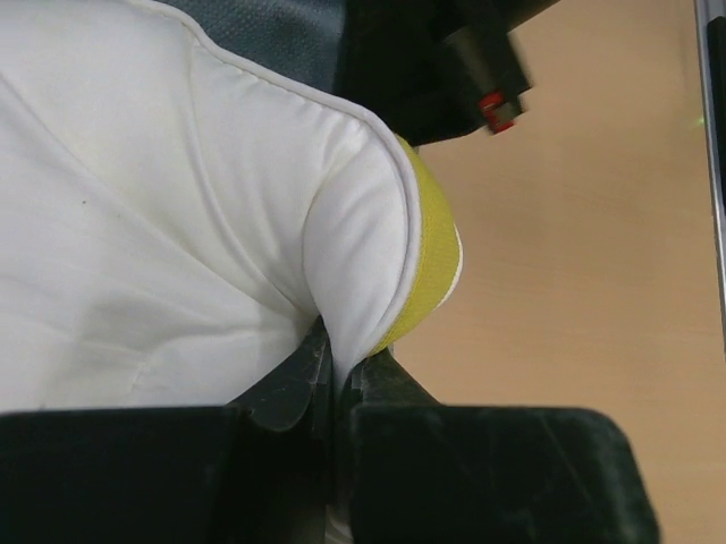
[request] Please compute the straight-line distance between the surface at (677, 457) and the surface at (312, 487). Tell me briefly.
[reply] It's about 0.357 m.
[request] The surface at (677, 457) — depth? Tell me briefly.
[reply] Roughly 0.320 m from the viewpoint.
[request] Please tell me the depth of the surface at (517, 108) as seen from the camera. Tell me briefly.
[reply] Looks like 0.164 m.
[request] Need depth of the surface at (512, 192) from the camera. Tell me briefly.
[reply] About 0.303 m.
